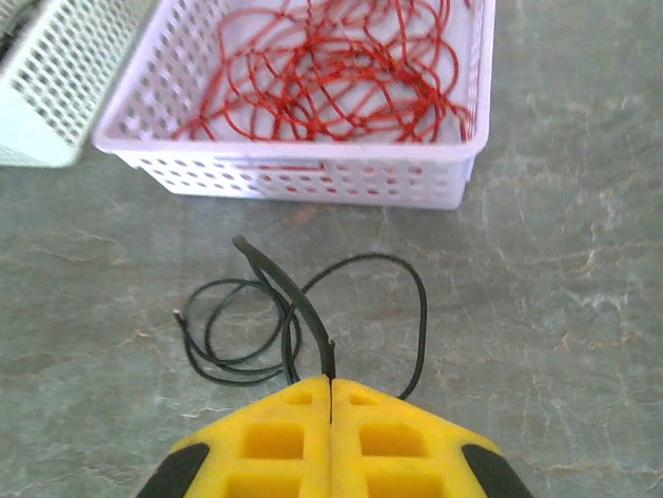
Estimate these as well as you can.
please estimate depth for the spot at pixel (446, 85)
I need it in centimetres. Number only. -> 33.1
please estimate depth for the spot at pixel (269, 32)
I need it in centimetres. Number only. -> 39.9
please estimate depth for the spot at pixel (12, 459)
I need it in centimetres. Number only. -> 28.4
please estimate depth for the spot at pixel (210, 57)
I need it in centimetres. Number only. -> 38.5
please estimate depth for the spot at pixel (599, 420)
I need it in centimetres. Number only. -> 22.2
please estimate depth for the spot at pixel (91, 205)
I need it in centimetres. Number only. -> 36.5
